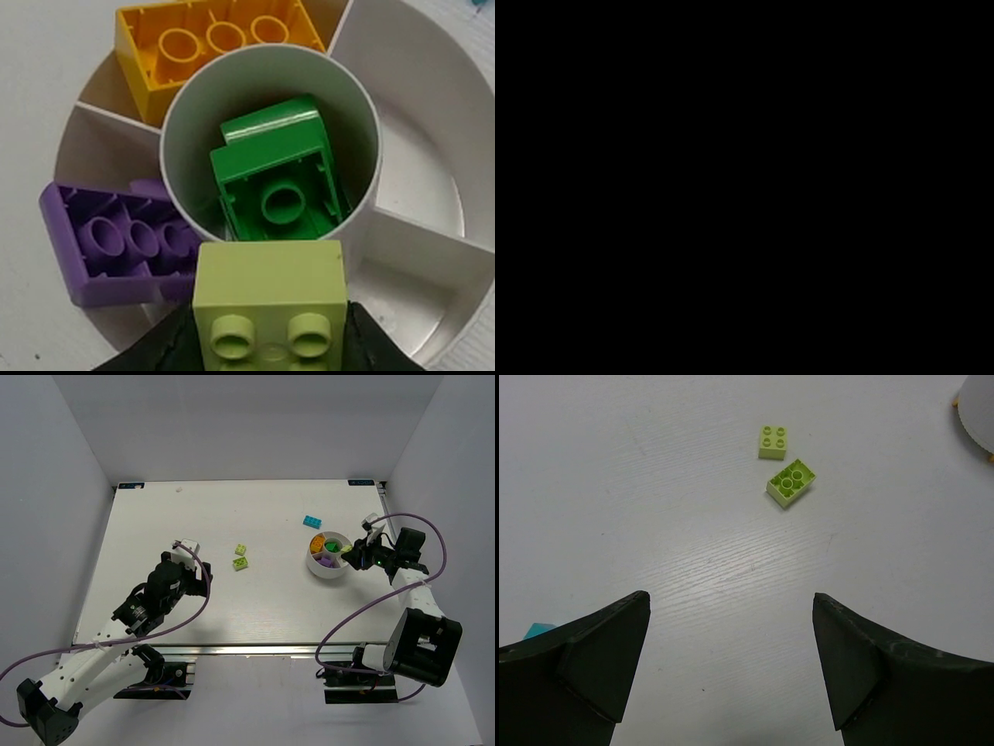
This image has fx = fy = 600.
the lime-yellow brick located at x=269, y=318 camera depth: 13 centimetres
